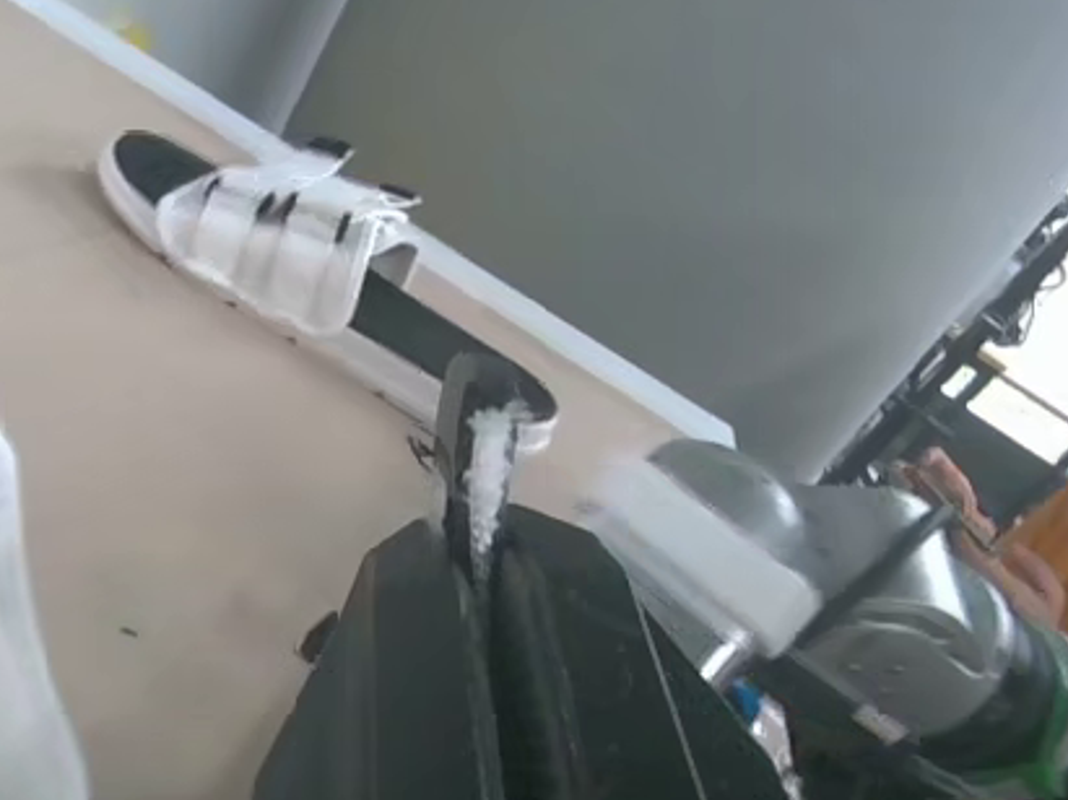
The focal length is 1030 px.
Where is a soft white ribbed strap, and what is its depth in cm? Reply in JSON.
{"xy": [284, 235], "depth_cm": 48.0}
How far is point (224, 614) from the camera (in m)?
0.31
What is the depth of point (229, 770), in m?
0.26
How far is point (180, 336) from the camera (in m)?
0.44
